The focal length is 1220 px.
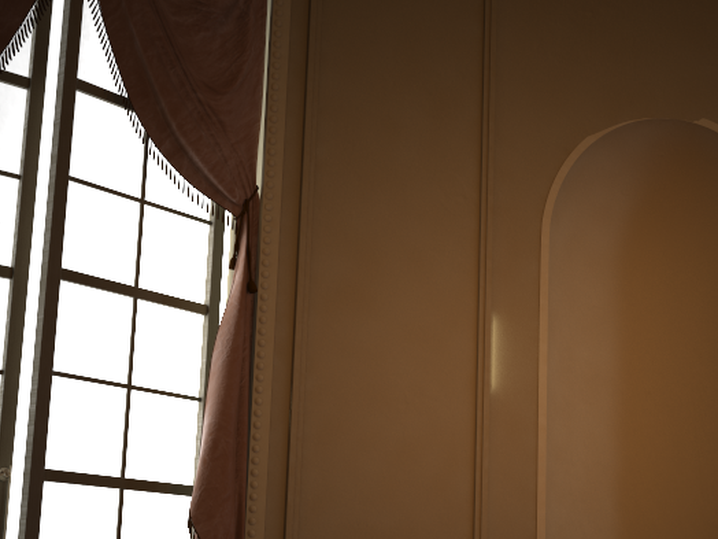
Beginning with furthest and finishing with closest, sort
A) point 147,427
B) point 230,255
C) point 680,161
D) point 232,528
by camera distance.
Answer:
point 680,161, point 230,255, point 147,427, point 232,528

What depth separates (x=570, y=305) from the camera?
15.4 feet

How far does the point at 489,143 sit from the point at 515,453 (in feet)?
3.72

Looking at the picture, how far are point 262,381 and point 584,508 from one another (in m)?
1.39

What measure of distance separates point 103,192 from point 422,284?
1.10 metres

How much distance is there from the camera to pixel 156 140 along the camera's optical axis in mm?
4090

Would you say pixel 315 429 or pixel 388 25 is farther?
pixel 388 25

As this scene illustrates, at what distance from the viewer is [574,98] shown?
4584 mm

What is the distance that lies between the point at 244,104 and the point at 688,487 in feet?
7.19

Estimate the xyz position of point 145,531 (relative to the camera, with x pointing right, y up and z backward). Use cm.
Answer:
(-68, -84, -393)

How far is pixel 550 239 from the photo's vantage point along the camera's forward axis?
4594 millimetres

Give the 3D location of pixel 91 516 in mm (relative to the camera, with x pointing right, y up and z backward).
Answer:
(-822, -762, -3807)

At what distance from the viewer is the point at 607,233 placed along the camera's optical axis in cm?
486

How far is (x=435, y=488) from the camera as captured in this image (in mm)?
4109

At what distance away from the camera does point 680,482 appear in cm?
461

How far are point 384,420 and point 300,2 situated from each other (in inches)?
58.8

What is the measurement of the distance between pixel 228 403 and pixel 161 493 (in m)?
0.40

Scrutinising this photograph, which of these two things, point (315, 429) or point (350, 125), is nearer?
point (315, 429)

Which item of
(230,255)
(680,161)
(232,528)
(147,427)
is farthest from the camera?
(680,161)

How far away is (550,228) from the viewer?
15.0ft

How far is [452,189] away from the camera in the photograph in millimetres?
4416

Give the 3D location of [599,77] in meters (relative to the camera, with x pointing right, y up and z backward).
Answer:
(0.91, 0.72, -4.61)
